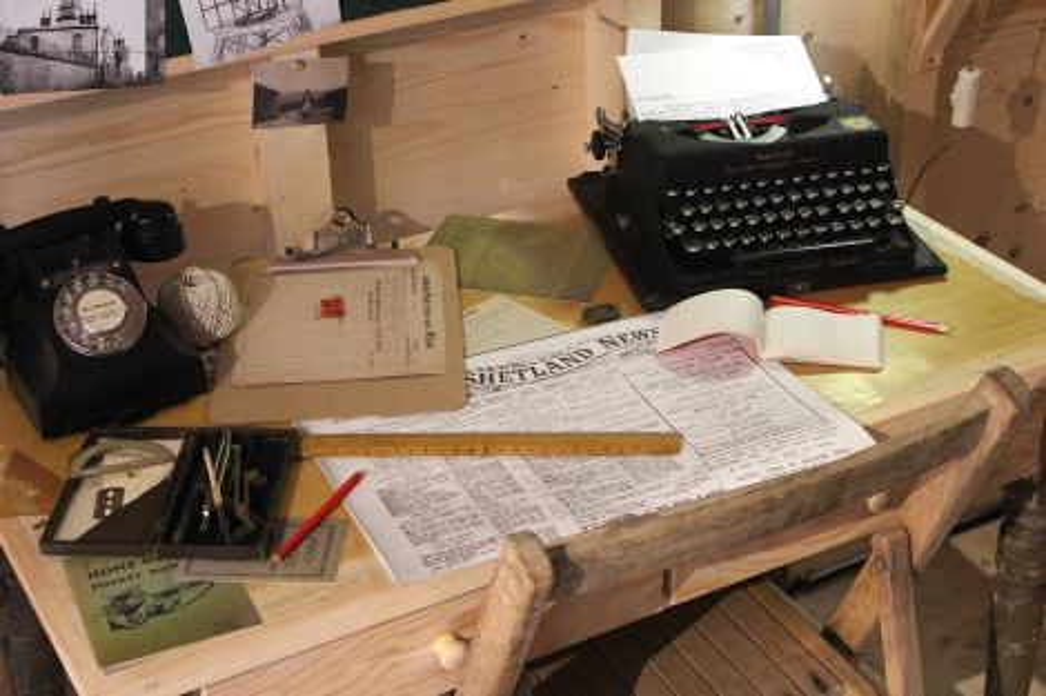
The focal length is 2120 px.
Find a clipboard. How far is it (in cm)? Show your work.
Location: (354, 390)
Opposite edges: (212, 419), (464, 348)
Span in the image = √((464 − 212)² + (419 − 348)²) = 262 px
Real span ≈ 21.6 cm
Distance = focal length × real span ÷ span in the image = 2120 × 21.6 ÷ 262 = 174.8 cm
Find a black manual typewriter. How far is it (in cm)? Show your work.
Location: (753, 203)
Opposite edges: (575, 194), (900, 212)
Span in the image = √((900 − 575)² + (212 − 194)²) = 325 px
Real span ≈ 29.2 cm
Distance = focal length × real span ÷ span in the image = 2120 × 29.2 ÷ 325 = 190.5 cm
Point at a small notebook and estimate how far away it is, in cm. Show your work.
Location: (777, 330)
Opposite edges: (664, 314), (882, 343)
Span in the image = √((882 − 664)² + (343 − 314)²) = 220 px
Real span ≈ 18.8 cm
Distance = focal length × real span ÷ span in the image = 2120 × 18.8 ÷ 220 = 181.2 cm
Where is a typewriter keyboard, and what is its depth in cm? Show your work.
Location: (784, 219)
Opposite edges: (662, 227), (902, 207)
Span in the image = √((902 − 662)² + (227 − 207)²) = 241 px
Real span ≈ 21.7 cm
Distance = focal length × real span ÷ span in the image = 2120 × 21.7 ÷ 241 = 190.9 cm
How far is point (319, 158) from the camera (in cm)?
192.8
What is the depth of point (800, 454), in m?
1.678
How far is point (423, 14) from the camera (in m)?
1.914
